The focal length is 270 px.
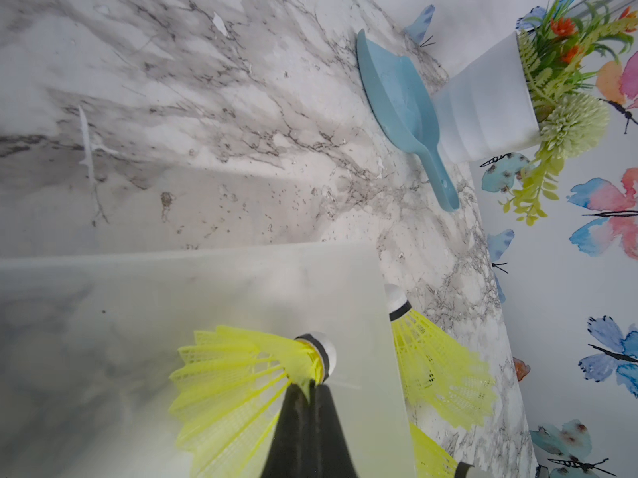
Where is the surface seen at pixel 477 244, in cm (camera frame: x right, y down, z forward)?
(27.2, 1.0, 48.3)

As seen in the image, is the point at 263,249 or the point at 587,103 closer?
the point at 263,249

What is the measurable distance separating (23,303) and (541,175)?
44.6 centimetres

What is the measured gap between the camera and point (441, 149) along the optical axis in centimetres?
38.1

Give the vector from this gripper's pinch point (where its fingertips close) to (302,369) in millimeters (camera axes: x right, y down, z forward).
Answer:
(-1, -4, 9)

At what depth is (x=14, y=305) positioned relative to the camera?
0.081 metres

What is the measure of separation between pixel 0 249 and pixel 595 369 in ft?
2.404

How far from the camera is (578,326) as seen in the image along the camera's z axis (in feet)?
1.632

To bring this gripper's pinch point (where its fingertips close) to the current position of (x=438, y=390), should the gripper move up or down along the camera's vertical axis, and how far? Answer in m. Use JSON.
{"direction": "down", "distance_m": 0.061}

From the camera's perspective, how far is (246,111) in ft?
0.549

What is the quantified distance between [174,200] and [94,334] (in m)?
0.061

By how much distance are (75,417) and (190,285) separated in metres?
0.057

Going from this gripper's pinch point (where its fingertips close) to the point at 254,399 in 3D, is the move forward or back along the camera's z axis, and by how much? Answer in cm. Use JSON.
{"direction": "forward", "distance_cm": 2.5}

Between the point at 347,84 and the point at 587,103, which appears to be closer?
the point at 347,84

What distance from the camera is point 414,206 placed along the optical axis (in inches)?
12.78

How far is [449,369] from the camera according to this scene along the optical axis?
0.707ft

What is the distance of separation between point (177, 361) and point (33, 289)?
0.185ft

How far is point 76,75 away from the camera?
106mm

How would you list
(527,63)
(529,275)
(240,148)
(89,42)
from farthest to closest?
(529,275), (527,63), (240,148), (89,42)

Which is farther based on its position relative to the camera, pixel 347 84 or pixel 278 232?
pixel 347 84

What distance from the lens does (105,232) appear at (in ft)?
0.338

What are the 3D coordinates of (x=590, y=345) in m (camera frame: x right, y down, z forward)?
(0.465, 0.171, 0.489)

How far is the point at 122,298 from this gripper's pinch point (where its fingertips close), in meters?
0.080

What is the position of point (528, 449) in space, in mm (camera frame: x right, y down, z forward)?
(362, 343, 484)

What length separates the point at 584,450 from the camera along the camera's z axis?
0.499m

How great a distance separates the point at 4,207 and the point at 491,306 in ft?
1.877

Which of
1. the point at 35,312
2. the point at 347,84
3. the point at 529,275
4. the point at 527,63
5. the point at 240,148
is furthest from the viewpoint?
the point at 529,275
